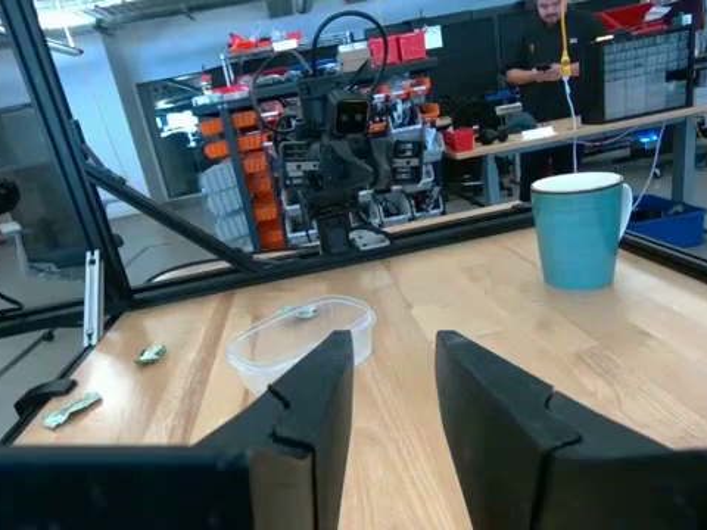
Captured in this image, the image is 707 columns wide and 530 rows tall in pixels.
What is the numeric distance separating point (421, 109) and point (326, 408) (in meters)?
2.308

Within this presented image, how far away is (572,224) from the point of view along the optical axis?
0.517 m

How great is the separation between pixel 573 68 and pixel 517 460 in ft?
9.079

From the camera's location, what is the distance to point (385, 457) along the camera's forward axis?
34.6 centimetres

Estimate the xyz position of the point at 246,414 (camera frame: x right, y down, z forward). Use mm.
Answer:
(-15, 21, 66)

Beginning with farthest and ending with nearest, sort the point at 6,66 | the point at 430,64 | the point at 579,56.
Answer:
the point at 6,66, the point at 579,56, the point at 430,64

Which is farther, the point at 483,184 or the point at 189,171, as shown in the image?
the point at 189,171

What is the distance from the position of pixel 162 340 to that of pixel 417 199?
1879 millimetres

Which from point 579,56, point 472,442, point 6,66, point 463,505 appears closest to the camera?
point 472,442

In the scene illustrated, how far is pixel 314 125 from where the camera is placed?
625 millimetres

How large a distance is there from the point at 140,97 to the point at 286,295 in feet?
14.774

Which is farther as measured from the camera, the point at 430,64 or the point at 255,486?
the point at 430,64

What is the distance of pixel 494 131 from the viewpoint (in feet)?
7.570

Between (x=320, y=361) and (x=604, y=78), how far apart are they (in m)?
2.637

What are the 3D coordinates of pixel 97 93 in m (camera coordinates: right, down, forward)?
(-2.377, -1.595, 4.358)

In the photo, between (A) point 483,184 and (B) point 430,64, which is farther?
(A) point 483,184

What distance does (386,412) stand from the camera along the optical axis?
15.47 inches

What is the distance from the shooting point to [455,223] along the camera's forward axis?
2.655ft

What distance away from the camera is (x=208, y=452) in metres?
0.035

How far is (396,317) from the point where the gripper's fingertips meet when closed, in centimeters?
45.3

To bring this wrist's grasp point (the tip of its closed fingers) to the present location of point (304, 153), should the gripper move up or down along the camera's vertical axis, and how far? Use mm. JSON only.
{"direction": "up", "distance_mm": 153}

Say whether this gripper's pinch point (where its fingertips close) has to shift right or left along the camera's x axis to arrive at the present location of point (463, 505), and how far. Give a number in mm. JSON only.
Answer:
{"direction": "right", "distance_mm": 59}

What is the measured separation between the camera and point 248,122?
8.112 feet

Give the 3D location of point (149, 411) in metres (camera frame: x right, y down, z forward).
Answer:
(-0.199, 0.143, 0.457)

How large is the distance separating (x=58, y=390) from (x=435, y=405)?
41.4 cm

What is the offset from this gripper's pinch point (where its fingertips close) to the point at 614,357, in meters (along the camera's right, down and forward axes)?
(0.217, 0.061, 0.303)

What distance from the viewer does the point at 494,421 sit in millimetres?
73
